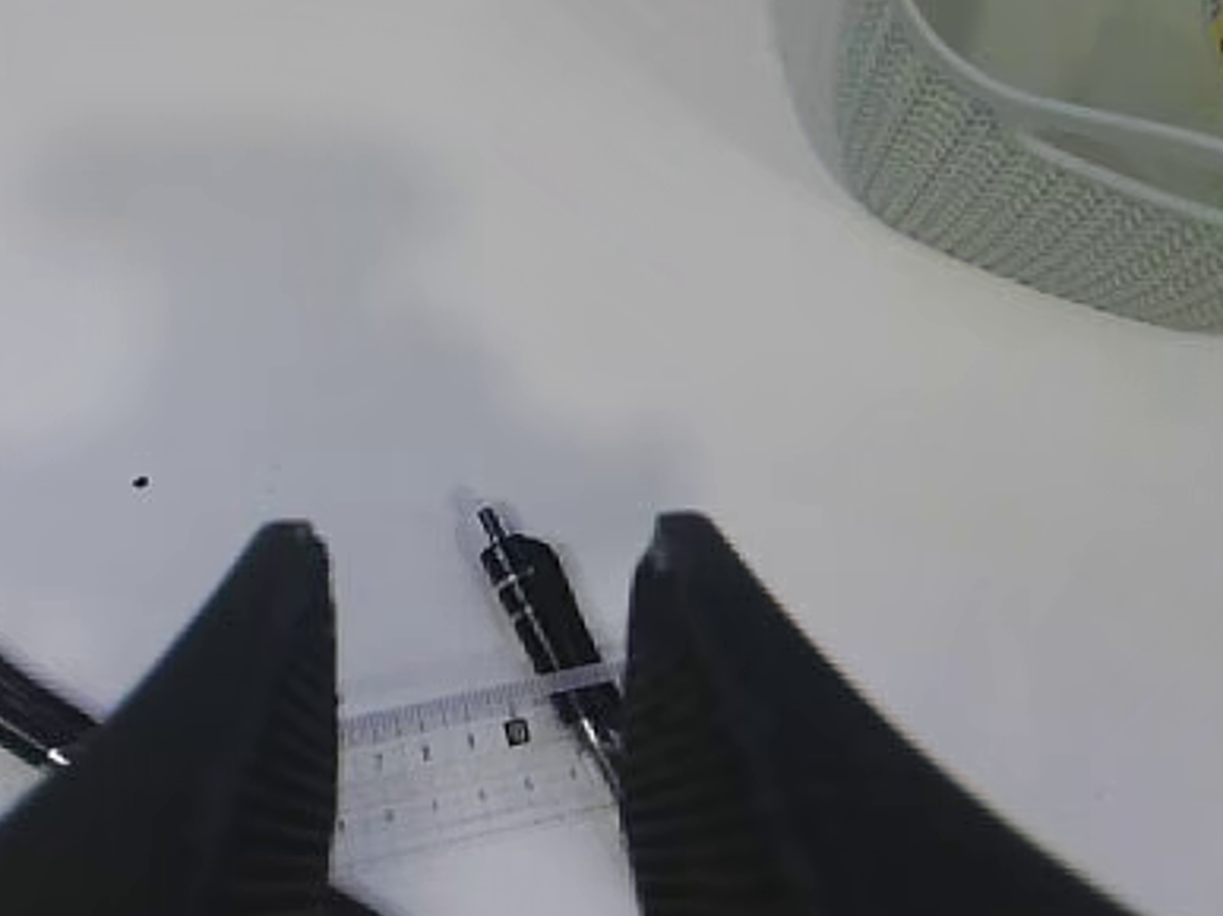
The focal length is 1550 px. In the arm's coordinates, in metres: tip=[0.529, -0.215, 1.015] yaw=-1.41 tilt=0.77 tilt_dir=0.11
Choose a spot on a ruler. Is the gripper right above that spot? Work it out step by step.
Ruler: pixel (466, 765)
Where the gripper would land: (402, 714)
Offset right in the picture: about 0.014 m
Offset up in the picture: about -0.010 m
Picture right, in the arm's axes = (cos(yaw), sin(yaw)) = (cos(-1.41), sin(-1.41)) = (0.160, -0.987)
Picture up, in the arm's axes = (-sin(yaw), cos(yaw)) = (0.987, 0.160)
Move = offset right * picture right + offset up * picture up = 0.014 * (0.160, -0.987) + (-0.010) * (0.987, 0.160) = (-0.008, -0.015) m
Target = tip + move = (0.529, -0.215) + (-0.008, -0.015) = (0.521, -0.230) m
Distance to move = sqrt((-0.008)^2 + (-0.015)^2) = 0.017 m
Lined up (within 0.02 m)? 0.017 < 0.02, so yes
